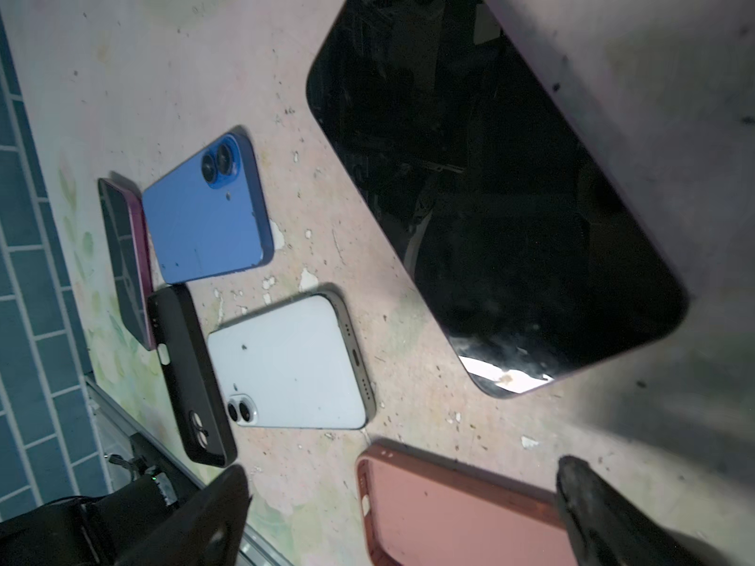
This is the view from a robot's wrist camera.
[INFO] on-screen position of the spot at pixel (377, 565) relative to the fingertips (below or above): below
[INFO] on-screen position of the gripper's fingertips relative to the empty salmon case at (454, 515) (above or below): above
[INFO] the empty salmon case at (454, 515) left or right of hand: right
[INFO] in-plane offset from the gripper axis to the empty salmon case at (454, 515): 2.7 cm right / 6.5 cm down
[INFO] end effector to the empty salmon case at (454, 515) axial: 2.8 cm
